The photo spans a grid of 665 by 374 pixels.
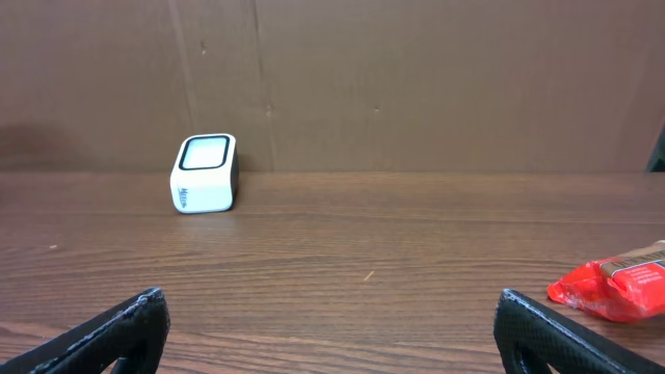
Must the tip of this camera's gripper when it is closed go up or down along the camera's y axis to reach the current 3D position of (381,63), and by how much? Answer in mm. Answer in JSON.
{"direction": "up", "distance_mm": 233}

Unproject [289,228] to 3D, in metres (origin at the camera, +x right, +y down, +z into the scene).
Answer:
(-0.056, 0.059, 0.469)

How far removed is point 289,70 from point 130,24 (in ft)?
0.903

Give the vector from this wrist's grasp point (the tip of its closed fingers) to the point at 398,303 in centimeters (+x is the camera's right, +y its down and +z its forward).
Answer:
(6.9, 8.3, 24.1)

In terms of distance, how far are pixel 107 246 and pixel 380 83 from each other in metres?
0.470

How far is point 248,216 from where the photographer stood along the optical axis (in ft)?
1.649

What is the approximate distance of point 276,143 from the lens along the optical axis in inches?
24.59

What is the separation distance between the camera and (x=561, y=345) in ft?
0.226

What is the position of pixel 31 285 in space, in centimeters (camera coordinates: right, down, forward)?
(-33.9, 11.4, 38.0)

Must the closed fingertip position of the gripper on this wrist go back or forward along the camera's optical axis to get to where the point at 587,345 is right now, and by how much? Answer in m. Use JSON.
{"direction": "back", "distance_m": 0.031}

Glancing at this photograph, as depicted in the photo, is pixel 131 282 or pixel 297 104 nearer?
pixel 131 282

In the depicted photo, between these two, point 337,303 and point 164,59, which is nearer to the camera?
point 337,303

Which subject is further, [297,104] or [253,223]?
[297,104]

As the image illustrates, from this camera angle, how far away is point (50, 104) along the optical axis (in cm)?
63.6

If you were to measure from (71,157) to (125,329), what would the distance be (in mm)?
779

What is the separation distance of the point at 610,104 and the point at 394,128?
0.348 metres

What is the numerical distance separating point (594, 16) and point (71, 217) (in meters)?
0.846

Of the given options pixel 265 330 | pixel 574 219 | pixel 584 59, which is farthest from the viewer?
pixel 584 59

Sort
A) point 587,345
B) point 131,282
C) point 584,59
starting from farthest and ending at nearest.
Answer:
1. point 584,59
2. point 131,282
3. point 587,345

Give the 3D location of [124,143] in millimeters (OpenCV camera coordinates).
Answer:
(-403, -82, 656)

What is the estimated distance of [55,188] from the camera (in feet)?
2.032

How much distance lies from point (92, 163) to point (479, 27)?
75.9 cm

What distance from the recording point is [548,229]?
0.442m

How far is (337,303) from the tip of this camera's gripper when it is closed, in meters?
0.258

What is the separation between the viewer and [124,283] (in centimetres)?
37.9

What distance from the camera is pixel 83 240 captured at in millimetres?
460

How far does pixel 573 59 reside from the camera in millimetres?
518
